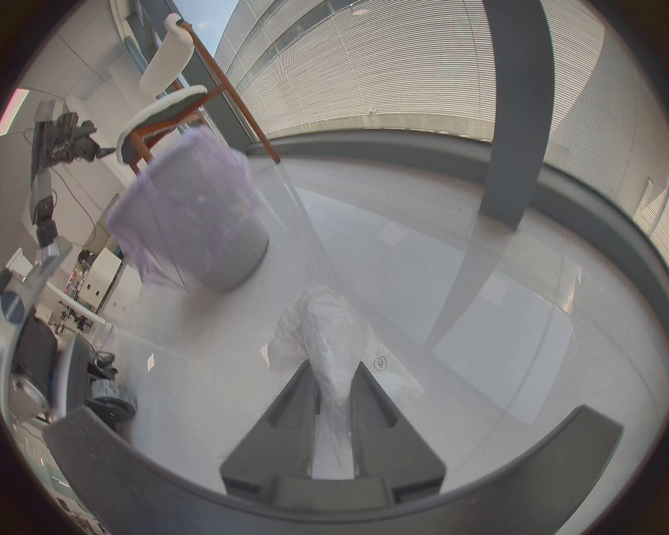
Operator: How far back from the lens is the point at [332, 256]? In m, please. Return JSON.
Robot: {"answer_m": 0.282}
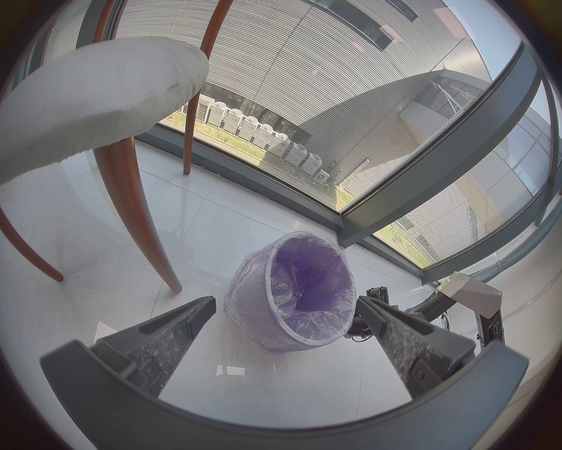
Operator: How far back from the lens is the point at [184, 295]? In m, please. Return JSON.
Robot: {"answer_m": 0.335}
